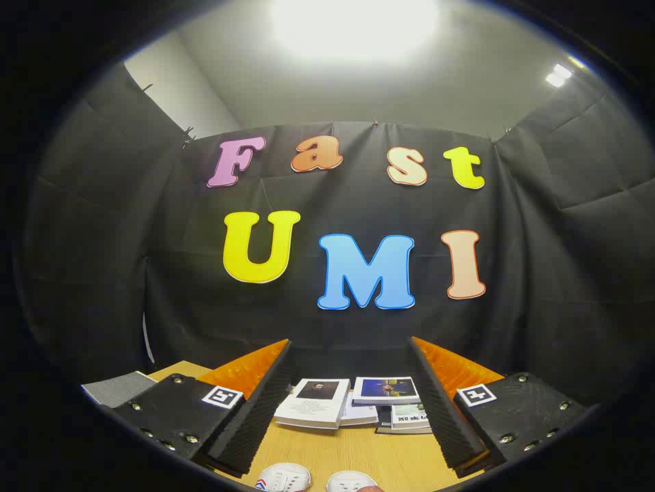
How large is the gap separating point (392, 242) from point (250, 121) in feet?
7.740

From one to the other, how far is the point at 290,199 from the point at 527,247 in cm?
101.9

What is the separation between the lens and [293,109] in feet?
6.286

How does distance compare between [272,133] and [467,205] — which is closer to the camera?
[467,205]

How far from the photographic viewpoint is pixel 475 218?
79.4 cm

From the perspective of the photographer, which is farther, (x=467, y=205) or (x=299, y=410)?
(x=467, y=205)

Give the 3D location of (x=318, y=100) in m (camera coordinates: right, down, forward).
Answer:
(-0.134, -1.652, 1.767)

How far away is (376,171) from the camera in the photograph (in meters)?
0.906

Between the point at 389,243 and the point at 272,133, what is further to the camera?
the point at 272,133

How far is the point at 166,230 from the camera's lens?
0.938m

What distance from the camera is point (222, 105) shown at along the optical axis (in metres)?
1.713

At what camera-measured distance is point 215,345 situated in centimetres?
77.3

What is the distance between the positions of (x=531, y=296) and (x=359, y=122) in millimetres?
1233

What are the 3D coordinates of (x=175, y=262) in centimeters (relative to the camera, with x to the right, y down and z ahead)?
(-72.8, 8.1, 88.8)

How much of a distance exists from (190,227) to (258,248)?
1.328ft

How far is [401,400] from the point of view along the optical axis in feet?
1.406

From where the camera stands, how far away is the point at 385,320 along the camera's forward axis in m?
0.740
